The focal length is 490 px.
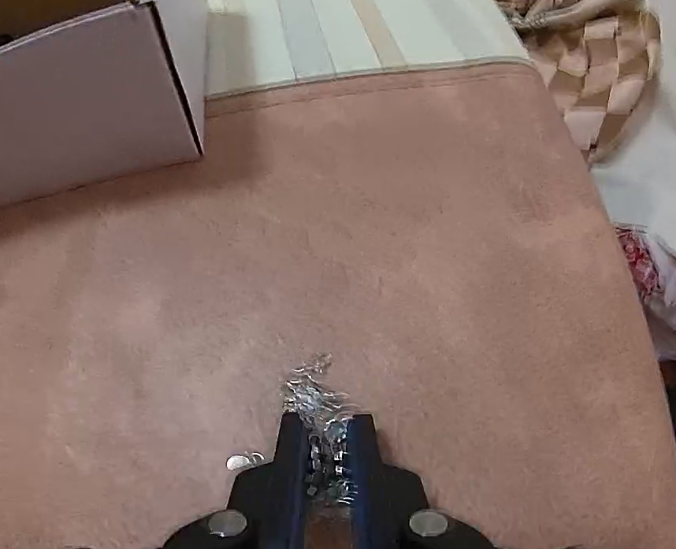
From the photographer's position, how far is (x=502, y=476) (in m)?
0.122

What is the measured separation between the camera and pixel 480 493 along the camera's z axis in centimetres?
12.0

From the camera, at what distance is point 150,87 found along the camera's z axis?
0.142 m

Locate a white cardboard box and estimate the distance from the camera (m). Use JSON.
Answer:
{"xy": [13, 139], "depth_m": 0.143}

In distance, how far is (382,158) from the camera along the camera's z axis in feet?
0.576

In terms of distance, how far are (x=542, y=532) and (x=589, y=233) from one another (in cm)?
10.4

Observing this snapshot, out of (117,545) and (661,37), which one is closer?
(117,545)

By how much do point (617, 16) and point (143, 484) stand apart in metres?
0.747

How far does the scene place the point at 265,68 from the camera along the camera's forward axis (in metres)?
0.203

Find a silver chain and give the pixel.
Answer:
[313, 396]

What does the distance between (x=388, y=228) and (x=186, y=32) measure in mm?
105

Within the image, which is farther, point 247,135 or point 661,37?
point 661,37

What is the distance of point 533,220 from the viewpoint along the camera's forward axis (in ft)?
0.533

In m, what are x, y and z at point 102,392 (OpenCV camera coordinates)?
(-0.073, 0.036, 0.135)

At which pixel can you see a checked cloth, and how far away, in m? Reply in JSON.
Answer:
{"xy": [581, 6], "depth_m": 0.553}

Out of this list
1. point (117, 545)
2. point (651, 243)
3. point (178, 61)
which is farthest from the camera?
point (651, 243)

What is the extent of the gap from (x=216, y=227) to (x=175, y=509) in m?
0.092

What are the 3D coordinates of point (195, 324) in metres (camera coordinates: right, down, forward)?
(-0.044, 0.015, 0.145)

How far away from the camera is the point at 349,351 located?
0.461 ft

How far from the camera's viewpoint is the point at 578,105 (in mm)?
542
